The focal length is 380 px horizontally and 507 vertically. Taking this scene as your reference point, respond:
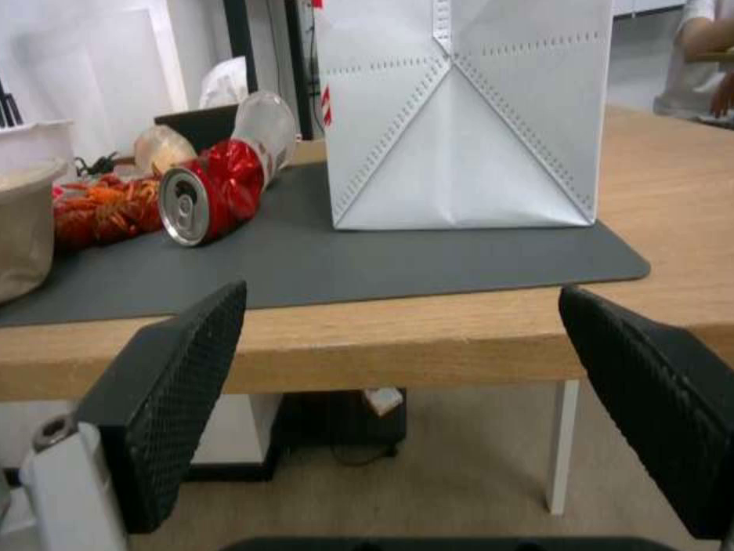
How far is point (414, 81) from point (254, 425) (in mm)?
958

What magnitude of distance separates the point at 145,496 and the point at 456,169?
0.801 feet

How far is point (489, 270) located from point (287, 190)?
0.295m

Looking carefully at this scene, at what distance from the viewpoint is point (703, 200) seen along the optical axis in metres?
0.252

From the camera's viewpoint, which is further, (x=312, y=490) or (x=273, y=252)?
(x=312, y=490)

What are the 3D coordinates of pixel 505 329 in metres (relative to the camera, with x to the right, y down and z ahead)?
(0.062, 0.018, 0.169)

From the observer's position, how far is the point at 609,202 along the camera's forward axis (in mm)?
274

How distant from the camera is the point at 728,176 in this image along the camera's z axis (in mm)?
282

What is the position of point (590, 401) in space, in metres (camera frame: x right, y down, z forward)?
(0.711, 0.302, 1.195)

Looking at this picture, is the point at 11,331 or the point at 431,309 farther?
the point at 11,331

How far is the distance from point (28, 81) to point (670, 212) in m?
1.133

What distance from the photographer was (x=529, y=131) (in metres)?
0.251

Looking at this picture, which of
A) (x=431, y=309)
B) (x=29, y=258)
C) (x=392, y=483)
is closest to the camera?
(x=431, y=309)

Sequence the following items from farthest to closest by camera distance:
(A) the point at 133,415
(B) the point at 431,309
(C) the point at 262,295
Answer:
(C) the point at 262,295, (B) the point at 431,309, (A) the point at 133,415

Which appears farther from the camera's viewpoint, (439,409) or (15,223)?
(439,409)

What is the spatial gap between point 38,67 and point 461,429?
1264 millimetres

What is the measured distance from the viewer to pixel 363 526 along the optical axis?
37.75 inches

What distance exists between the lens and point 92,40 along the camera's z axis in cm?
77.7

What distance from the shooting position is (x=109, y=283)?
0.939ft

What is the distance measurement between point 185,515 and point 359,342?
109.9cm

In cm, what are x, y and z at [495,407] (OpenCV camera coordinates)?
(41.6, 32.1, 122.2)

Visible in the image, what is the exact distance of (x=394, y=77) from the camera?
26.8 centimetres

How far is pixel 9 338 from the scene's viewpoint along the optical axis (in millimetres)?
239
